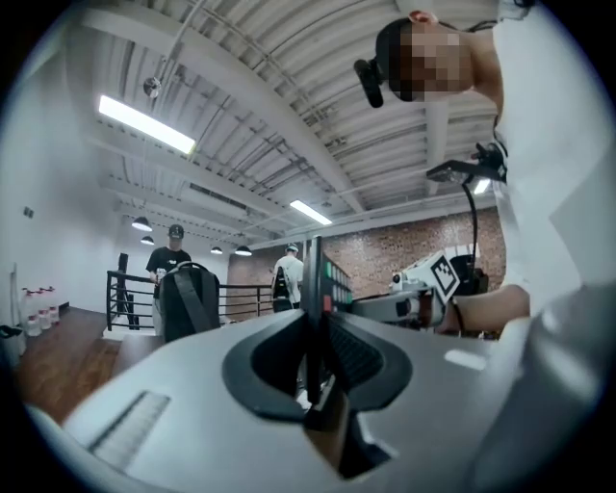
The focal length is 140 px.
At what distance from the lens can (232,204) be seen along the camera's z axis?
294.8cm

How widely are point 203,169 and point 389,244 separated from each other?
13.705 ft

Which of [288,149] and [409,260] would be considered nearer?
[288,149]

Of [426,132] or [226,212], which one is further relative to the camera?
[226,212]

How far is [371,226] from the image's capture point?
11.520 ft

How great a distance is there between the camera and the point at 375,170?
2357 mm

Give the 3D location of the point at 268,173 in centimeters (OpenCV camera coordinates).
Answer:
(-74.8, -121.3, 248.9)

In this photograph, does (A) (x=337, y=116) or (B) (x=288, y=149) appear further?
(B) (x=288, y=149)

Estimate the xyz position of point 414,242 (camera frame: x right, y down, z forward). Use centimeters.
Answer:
(237.4, 6.0, 284.4)

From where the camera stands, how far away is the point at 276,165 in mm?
2284

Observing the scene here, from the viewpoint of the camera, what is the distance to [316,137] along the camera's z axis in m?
1.707

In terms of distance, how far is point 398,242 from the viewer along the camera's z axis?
3056 millimetres

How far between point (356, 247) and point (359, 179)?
1744 mm

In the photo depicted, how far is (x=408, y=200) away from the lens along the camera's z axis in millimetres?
3014

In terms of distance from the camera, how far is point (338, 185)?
7.566ft

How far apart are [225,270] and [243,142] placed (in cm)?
496.9

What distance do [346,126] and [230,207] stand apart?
9.064 ft
